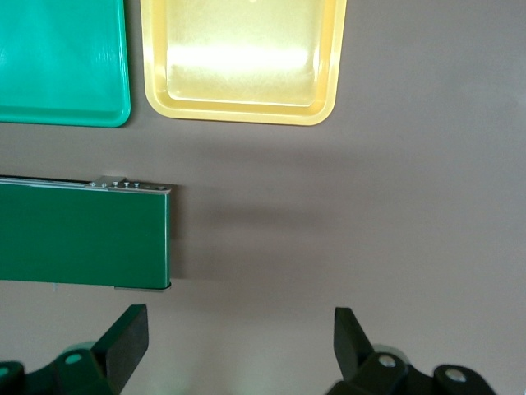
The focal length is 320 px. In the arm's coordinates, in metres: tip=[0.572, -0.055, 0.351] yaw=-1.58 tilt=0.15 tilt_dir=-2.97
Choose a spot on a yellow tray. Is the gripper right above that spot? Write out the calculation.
Yellow tray: pixel (242, 58)
Spot straight below the gripper: (249, 177)
Offset right in the image ≈ -0.007 m
Offset up in the image ≈ 0.176 m
Image right, in the arm's axes = (cos(yaw), sin(yaw)) = (cos(-1.58), sin(-1.58)) = (-0.009, -1.000)
Image up, in the arm's axes = (-sin(yaw), cos(yaw)) = (1.000, -0.009)
Move = offset right * image right + offset up * image up = -0.007 * (-0.009, -1.000) + 0.176 * (1.000, -0.009) = (0.176, 0.005) m
New position = tip + move = (0.572, -0.055) + (0.176, 0.005) = (0.748, -0.050) m
Length of the move = sqrt(0.176^2 + 0.005^2) = 0.176 m
Lined up (within 0.02 m)? 0.176 >= 0.02, so no
